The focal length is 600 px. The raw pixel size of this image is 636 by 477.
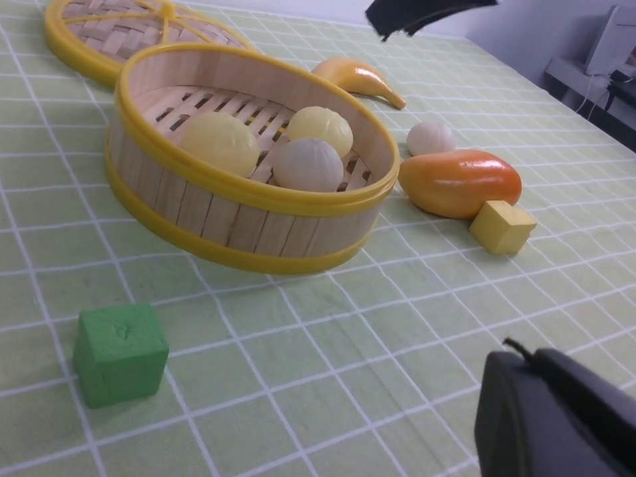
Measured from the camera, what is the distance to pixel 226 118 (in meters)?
0.42

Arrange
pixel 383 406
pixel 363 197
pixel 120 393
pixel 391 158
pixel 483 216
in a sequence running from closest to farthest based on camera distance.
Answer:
pixel 120 393 → pixel 383 406 → pixel 363 197 → pixel 391 158 → pixel 483 216

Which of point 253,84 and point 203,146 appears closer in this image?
point 203,146

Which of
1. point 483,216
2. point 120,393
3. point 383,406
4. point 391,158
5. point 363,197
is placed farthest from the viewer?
point 483,216

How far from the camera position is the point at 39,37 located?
22.17 inches

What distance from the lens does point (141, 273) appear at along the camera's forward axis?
1.205ft

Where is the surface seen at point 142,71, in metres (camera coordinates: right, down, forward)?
(-0.133, -0.127, 0.452)

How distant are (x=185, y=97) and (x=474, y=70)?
71.8 cm

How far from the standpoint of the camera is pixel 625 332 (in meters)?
0.54

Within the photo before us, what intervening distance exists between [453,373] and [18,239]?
290 mm

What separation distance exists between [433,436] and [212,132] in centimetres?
24.1

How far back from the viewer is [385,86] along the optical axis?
738mm

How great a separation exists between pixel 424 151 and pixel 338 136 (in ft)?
0.57

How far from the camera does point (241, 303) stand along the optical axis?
380 mm

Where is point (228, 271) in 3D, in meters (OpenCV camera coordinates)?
(-0.060, 0.022, 0.400)

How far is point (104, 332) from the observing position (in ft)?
0.91

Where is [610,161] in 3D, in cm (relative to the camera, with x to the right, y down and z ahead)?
(44.5, -11.8, 93.9)

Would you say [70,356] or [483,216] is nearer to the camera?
[70,356]

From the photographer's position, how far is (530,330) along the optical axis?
48.8 cm

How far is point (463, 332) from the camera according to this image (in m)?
0.45

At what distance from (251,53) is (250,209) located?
204 mm

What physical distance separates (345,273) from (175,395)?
0.18 meters

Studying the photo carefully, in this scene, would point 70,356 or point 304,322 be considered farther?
point 304,322
